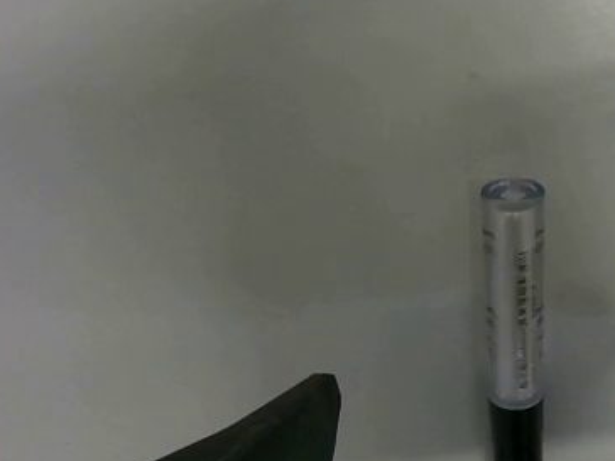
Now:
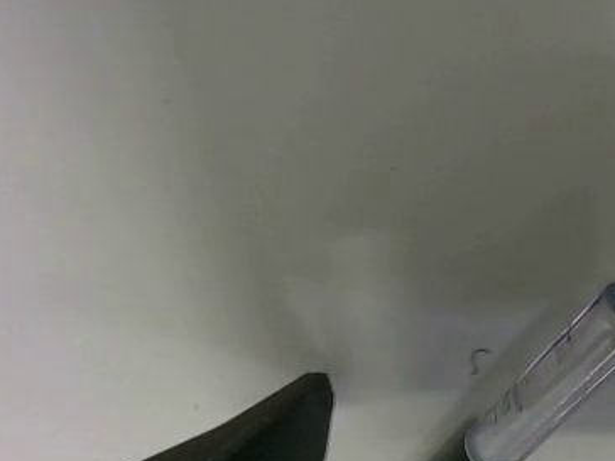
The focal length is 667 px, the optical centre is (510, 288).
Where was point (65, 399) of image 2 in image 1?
out of view
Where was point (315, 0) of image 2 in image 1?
out of view
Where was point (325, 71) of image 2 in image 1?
out of view
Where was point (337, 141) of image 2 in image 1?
out of view
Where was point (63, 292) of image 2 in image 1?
out of view
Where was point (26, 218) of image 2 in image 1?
out of view
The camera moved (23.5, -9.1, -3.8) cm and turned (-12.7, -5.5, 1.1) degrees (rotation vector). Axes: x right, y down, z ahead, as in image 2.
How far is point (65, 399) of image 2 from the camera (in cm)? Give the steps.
Match in image 1: out of view, so can't triangulate
Estimated depth ~ 16.4 cm
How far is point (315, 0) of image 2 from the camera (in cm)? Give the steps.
Match in image 1: out of view, so can't triangulate
Estimated depth ~ 9.3 cm
